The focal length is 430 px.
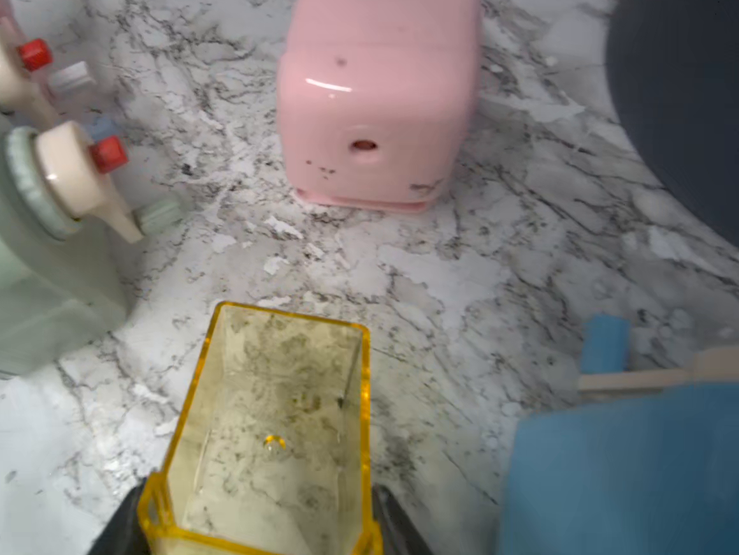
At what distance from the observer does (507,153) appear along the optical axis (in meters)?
0.201

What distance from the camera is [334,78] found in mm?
113

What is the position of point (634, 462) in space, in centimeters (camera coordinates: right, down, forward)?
(5.1, 3.5, 10.4)

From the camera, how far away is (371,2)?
12.0cm

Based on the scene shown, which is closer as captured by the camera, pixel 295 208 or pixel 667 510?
pixel 667 510

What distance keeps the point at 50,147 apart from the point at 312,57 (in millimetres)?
79

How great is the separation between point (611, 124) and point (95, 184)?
0.673 ft

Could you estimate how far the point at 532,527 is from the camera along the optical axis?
0.128 meters

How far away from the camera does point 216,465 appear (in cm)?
14.8

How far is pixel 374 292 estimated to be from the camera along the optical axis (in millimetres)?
175

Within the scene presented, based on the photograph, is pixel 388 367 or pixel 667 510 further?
pixel 388 367

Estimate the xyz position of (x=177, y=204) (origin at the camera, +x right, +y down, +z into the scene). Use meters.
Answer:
(-0.082, -0.029, 0.169)

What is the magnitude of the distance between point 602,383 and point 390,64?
108 millimetres

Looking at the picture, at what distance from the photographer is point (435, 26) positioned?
11.9 cm

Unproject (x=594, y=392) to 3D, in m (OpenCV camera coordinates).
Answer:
(0.066, 0.033, 0.155)

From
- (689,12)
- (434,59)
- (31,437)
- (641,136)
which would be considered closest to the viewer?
(434,59)

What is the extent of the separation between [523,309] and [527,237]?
1.09 inches

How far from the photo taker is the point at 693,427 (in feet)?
0.318

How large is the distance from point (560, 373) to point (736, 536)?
3.34 inches

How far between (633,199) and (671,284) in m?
0.033

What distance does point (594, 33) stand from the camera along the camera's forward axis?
0.741ft

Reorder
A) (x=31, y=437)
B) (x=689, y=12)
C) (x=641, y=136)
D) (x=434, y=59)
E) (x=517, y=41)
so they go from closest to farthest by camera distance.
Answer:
1. (x=434, y=59)
2. (x=31, y=437)
3. (x=689, y=12)
4. (x=641, y=136)
5. (x=517, y=41)

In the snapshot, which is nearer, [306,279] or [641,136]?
[306,279]
